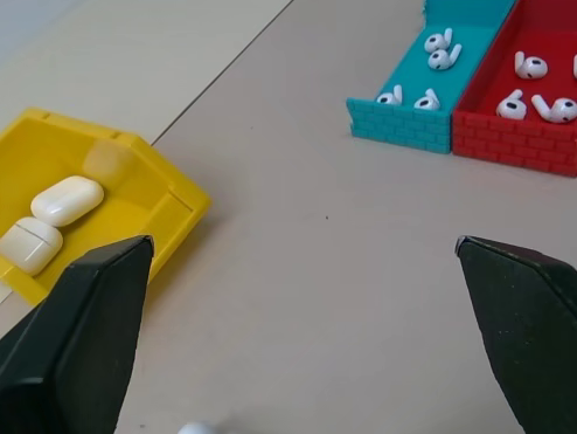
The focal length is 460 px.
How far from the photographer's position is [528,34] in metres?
0.358

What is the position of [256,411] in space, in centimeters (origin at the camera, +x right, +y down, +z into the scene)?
(-1.6, 9.7, 22.5)

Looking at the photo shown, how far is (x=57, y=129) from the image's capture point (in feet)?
1.025

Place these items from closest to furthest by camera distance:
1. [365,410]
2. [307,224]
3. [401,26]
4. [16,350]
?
[16,350]
[365,410]
[307,224]
[401,26]

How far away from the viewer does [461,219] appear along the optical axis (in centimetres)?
26.7

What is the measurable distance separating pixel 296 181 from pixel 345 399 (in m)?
0.155

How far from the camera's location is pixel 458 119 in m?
0.281

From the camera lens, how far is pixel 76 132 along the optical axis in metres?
0.299

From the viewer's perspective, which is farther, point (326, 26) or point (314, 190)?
point (326, 26)

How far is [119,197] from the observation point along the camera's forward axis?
1.135ft

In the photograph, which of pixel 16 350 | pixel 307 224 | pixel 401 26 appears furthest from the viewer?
pixel 401 26

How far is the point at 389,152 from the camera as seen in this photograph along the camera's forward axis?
1.044 ft

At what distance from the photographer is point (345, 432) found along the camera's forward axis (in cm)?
20.8

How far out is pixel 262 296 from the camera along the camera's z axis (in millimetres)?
268

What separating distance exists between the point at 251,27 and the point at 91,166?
10.12 inches

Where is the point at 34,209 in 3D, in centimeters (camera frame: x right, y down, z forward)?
(-19.2, -0.5, 33.5)

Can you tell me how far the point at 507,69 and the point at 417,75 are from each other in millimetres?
62

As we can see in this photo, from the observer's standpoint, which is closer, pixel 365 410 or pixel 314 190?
pixel 365 410

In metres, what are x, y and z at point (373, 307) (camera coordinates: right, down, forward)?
(0.044, 0.048, 0.245)

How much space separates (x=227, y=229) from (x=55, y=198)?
0.454 ft

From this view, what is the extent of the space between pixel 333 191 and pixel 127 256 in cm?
23.2

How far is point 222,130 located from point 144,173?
11.5cm
